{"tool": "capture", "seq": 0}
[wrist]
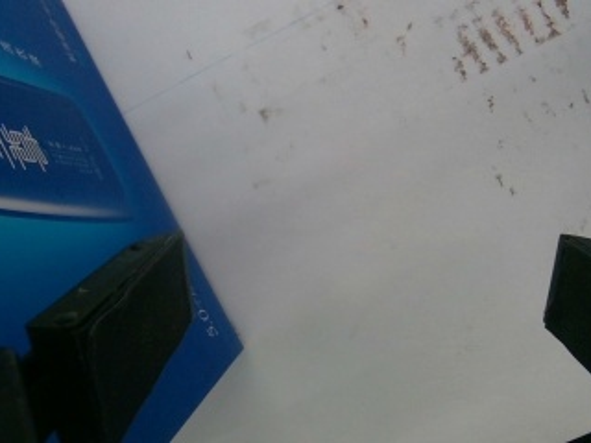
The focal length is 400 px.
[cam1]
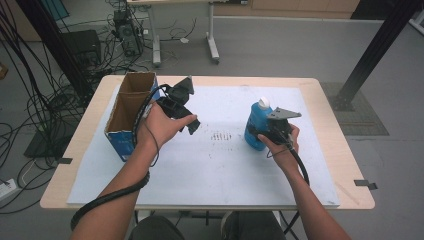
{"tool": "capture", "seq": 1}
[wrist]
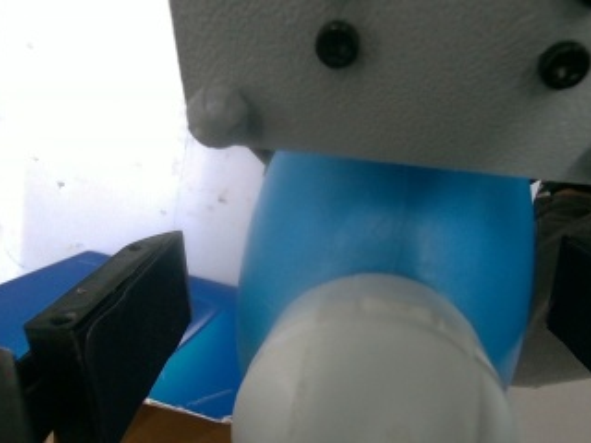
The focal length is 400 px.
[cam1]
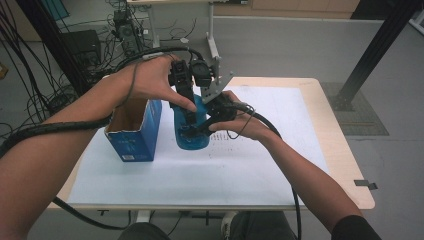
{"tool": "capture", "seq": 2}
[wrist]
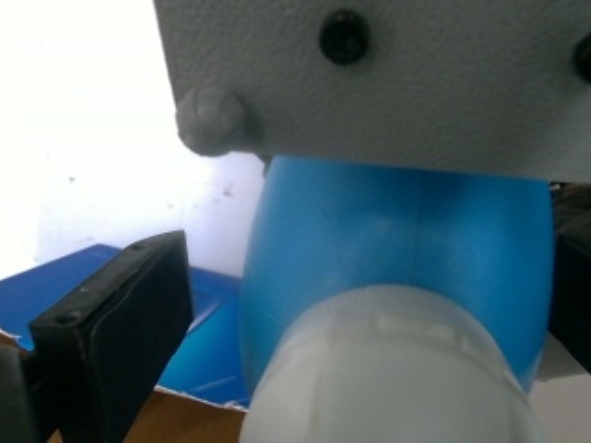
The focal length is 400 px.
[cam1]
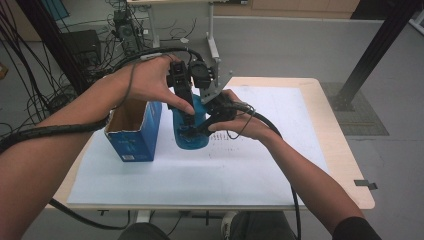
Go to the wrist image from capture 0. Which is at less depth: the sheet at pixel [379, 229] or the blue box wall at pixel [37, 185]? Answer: the blue box wall
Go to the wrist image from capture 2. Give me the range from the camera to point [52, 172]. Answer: approx. 404mm
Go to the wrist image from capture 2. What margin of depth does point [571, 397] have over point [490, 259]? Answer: approx. 323mm
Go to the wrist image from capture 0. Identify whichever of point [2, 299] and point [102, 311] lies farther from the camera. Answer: point [2, 299]
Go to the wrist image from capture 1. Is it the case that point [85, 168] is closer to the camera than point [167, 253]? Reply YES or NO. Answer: NO
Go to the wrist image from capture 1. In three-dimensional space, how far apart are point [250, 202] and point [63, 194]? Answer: approx. 180mm
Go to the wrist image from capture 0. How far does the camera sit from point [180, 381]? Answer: approx. 176mm
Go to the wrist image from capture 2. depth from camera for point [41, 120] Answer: approx. 393mm
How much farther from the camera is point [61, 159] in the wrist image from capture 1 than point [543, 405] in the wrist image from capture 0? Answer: 156mm
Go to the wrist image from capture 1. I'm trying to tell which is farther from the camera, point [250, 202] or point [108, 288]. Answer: point [250, 202]
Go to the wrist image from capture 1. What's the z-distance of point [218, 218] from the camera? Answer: approx. 372mm
